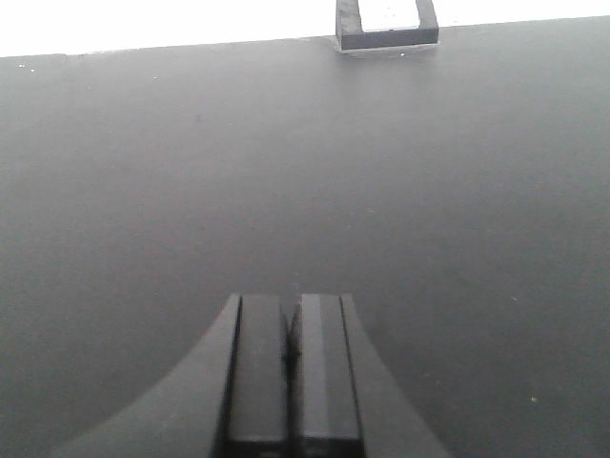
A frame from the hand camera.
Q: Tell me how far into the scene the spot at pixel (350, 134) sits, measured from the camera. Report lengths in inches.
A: Roughly 19.4 inches
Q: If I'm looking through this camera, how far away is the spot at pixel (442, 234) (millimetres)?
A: Roughly 319 millimetres
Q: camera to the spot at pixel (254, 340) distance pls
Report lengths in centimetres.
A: Roughly 9.9 centimetres
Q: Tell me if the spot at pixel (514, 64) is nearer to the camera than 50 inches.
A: Yes
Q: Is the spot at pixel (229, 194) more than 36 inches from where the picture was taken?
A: No
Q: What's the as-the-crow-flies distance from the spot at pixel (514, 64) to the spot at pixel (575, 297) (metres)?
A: Roughly 0.448 metres
